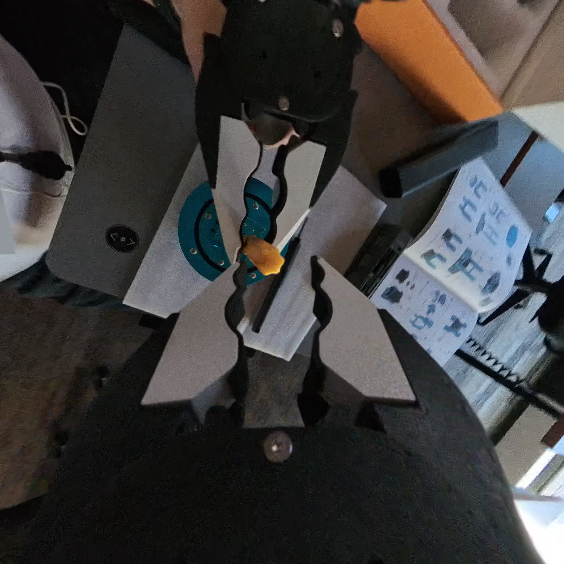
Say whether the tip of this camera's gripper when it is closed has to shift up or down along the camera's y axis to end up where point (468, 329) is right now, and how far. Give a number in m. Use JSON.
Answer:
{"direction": "down", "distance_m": 0.120}

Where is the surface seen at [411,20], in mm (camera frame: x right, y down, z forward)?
(135, -273, 247)

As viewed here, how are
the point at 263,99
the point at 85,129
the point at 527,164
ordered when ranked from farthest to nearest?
the point at 527,164 → the point at 85,129 → the point at 263,99

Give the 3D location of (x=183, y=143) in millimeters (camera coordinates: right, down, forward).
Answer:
(-116, -164, 280)

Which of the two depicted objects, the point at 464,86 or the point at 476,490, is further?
the point at 464,86

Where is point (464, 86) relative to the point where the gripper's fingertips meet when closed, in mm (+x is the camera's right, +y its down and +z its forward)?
(224, -225, 136)

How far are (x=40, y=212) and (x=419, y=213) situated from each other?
548mm

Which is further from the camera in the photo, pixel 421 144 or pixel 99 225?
pixel 421 144

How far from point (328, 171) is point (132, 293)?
0.958 feet

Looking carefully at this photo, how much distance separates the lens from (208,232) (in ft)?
0.82

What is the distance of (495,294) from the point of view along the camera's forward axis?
50.1 centimetres

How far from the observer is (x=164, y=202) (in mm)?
294

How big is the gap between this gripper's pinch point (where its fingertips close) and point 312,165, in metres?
0.07

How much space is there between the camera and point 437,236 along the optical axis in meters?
0.41

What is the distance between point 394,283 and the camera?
1.462 feet

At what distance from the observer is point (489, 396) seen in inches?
83.30

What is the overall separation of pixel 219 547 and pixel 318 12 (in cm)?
19.6

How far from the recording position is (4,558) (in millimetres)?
678

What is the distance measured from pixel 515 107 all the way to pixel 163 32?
1.345 ft

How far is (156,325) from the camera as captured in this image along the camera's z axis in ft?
3.39

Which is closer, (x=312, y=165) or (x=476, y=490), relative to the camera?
(x=476, y=490)

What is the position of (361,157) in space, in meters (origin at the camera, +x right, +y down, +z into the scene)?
(0.117, -0.184, 0.349)

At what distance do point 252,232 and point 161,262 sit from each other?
0.14 meters

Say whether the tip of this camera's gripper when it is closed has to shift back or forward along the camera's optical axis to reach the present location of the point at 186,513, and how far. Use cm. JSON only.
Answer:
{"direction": "back", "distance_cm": 11.2}

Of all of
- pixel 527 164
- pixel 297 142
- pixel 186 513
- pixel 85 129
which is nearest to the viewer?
pixel 186 513

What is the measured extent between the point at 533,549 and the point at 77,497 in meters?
0.08

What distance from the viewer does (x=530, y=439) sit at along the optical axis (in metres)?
2.17
